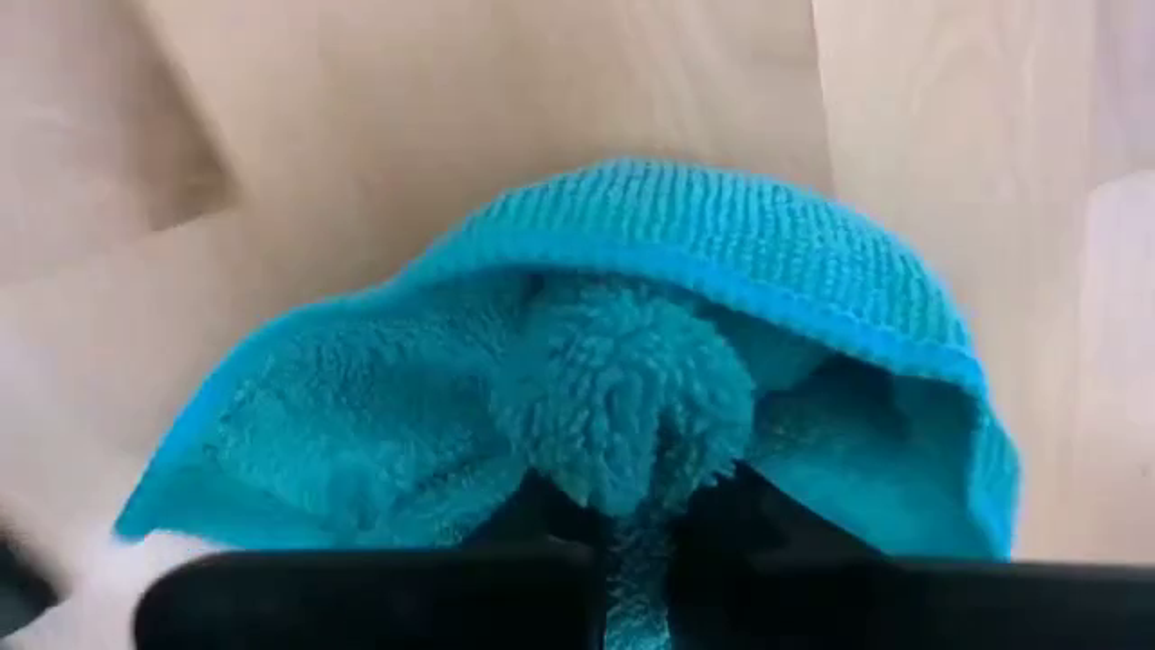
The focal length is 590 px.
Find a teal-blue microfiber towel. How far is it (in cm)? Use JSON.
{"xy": [663, 324], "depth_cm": 7.1}
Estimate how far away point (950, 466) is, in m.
0.087
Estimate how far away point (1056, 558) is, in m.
0.142
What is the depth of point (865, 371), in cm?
8.3
